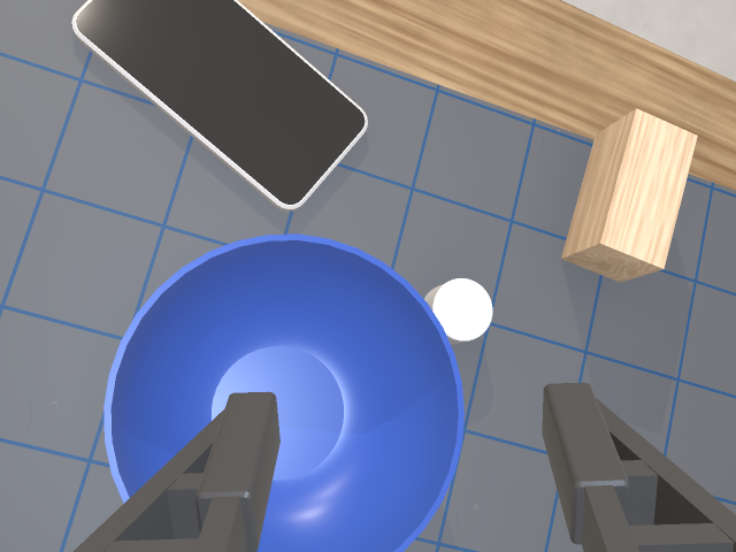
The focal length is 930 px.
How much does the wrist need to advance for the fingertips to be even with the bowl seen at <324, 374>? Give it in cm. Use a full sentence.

The forward offset of the bowl seen at <324, 374> from the gripper's fingertips along the approach axis is 30 cm.

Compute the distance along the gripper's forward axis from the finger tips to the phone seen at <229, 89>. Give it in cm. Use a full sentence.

The fingertips would come level with the phone seen at <229, 89> after a forward move of 36 cm.

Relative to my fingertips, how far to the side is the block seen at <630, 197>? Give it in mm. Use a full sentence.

Laterally, the block seen at <630, 197> lies away from the gripper tips by 121 mm right.

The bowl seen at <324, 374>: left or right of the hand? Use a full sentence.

In the photo, the bowl seen at <324, 374> is found to the left of the gripper.

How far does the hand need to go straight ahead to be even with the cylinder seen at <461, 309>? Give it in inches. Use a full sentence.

Projected onto the approach axis, the distance from the fingertips to the cylinder seen at <461, 309> comes to 12 in.

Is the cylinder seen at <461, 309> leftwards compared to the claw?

no

